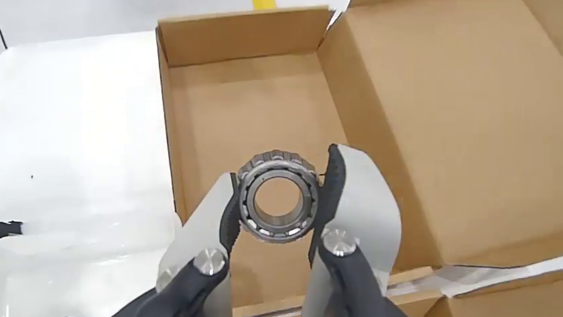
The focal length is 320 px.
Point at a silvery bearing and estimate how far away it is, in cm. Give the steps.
Location: (278, 230)
Edges: (277, 150), (277, 243)
Apparent size = 243 − 150 = 93 px
Actual size ≈ 3.6 cm
Depth = focal length × actual size / apparent size = 320 × 3.6 / 93 = 12.4 cm
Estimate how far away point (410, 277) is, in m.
0.26
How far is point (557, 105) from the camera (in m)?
0.29
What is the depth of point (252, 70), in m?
0.41
